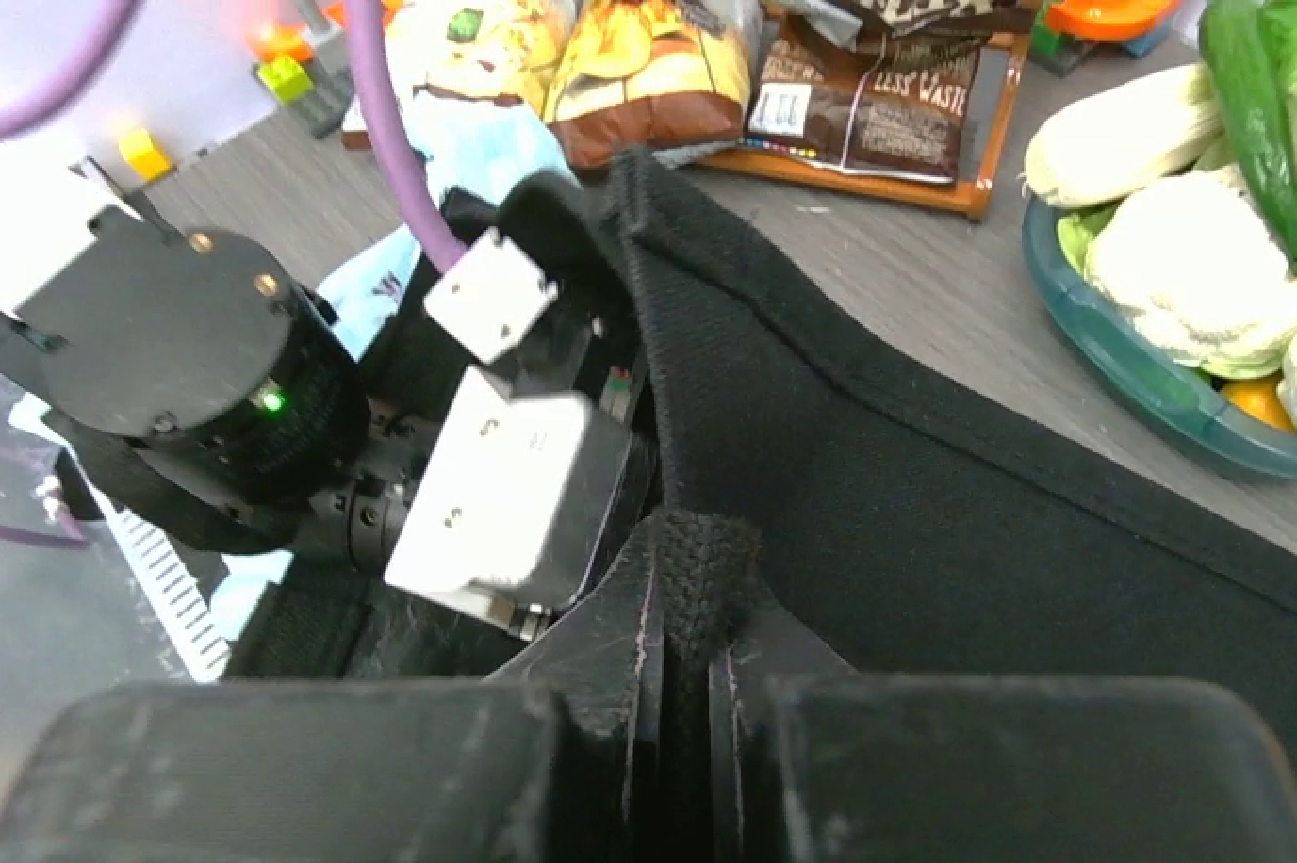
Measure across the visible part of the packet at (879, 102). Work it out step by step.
Actual size ≈ 14.4 cm
Edges: (760, 89), (967, 112)
Apparent size = √((967 - 760)² + (112 - 89)²) = 208 px
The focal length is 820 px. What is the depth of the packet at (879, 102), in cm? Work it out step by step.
Distance from the camera = focal length × actual size / apparent size = 820 × 14.4 / 208 = 56.8 cm
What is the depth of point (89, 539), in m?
0.535
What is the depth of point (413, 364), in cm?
26.4
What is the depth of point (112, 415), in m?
0.179
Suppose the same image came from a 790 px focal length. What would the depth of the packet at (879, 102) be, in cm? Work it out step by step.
Distance from the camera = focal length × actual size / apparent size = 790 × 14.4 / 208 = 54.7 cm
